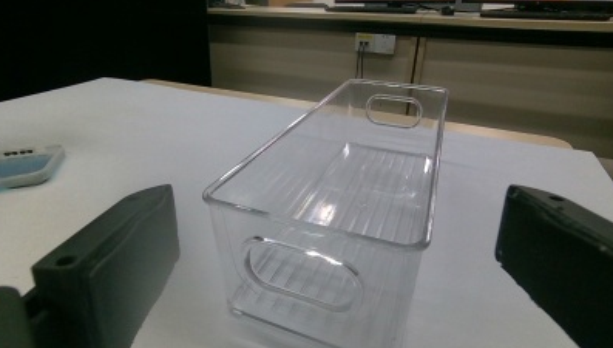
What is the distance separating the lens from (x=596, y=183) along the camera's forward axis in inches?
12.36

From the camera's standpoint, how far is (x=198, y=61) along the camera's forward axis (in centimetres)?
137.5

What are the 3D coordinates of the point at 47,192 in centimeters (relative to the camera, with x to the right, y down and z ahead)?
(-22.6, 1.6, 29.0)

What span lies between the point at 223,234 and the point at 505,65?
1.48 meters

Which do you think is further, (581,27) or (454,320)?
(581,27)

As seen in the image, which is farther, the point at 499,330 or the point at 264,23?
the point at 264,23

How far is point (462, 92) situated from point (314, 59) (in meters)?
0.67

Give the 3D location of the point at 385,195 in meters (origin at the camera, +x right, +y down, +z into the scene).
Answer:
(0.068, 0.019, 0.289)

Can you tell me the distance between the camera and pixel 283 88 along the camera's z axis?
5.562 feet

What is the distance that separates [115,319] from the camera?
62 millimetres

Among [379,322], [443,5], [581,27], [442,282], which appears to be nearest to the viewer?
[379,322]

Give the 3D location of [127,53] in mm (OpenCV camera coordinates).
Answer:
(-570, -384, 1060)

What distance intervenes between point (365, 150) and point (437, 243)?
0.496 feet

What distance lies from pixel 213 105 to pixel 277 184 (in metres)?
0.33

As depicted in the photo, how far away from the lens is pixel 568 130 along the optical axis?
1.33 meters

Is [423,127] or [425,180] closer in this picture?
[425,180]

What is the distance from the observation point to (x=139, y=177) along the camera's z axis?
31.5 centimetres

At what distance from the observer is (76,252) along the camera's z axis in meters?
0.06

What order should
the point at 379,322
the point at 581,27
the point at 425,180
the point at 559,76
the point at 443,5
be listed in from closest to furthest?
the point at 379,322 → the point at 425,180 → the point at 581,27 → the point at 559,76 → the point at 443,5

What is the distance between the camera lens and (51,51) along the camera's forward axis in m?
0.86

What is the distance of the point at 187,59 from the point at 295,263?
51.92 inches

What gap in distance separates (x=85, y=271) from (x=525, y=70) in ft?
5.16

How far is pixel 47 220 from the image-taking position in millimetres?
255
